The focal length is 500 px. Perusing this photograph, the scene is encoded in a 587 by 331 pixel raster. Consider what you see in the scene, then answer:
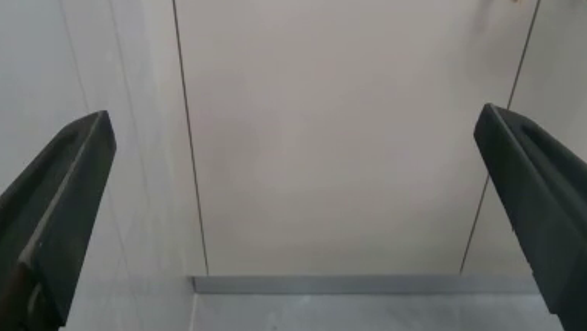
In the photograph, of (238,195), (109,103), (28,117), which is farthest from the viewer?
(238,195)

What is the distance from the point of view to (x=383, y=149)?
0.725 metres

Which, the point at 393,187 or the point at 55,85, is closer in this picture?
the point at 55,85

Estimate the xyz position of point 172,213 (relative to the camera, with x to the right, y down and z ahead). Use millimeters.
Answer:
(-179, 71, 733)

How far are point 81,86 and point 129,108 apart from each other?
11.9cm

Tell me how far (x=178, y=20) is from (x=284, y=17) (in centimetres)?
12.6

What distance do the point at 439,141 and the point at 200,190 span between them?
1.160 ft

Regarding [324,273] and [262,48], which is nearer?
[262,48]

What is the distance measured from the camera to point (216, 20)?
23.11 inches

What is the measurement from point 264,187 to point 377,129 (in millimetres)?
186

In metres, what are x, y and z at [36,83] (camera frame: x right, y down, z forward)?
(-0.186, -0.059, 0.348)

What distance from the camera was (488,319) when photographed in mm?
912

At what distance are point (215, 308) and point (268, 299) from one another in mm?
96

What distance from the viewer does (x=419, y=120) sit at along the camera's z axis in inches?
27.59

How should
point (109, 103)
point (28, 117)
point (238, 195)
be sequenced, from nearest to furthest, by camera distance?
point (28, 117) < point (109, 103) < point (238, 195)

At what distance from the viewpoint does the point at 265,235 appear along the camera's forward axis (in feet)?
2.664

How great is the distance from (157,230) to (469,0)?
0.481 meters

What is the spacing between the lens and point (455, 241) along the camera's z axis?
2.824 feet

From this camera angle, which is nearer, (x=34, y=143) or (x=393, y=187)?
(x=34, y=143)

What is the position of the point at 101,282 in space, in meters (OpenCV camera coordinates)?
(-0.183, 0.112, 0.470)

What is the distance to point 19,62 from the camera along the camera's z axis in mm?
325

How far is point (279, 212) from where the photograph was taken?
0.784 metres

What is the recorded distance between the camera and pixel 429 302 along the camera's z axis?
935 mm
